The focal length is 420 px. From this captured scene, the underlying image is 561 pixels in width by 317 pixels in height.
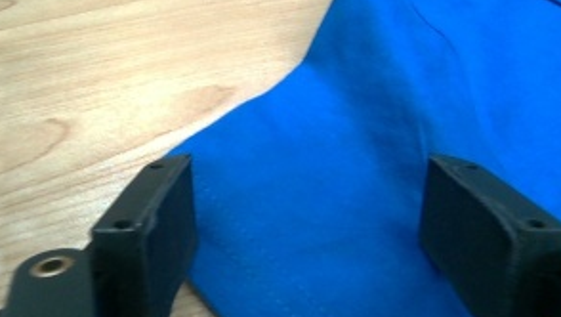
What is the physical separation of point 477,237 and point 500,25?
10.9 cm

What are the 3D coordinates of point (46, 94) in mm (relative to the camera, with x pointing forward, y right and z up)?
(129, -74, 20)

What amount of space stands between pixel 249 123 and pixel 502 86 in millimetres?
85

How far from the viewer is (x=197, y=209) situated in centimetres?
9.8

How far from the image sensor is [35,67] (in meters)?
0.134

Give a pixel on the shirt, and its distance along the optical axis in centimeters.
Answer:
(397, 125), 10.8 centimeters

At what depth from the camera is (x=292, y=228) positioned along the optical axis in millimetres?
96

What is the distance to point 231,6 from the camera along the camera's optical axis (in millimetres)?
153

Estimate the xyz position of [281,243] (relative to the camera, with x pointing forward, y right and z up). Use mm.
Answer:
(97, 0, -20)

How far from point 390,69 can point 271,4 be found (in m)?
0.061

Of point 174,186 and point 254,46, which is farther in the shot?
point 254,46

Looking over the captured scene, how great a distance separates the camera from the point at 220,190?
100 mm

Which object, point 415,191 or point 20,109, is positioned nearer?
point 415,191

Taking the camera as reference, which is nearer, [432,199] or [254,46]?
[432,199]

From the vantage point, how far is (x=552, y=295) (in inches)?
2.47

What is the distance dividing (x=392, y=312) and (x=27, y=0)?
161mm

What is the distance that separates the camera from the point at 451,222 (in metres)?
0.081

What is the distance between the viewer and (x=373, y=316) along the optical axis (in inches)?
3.37
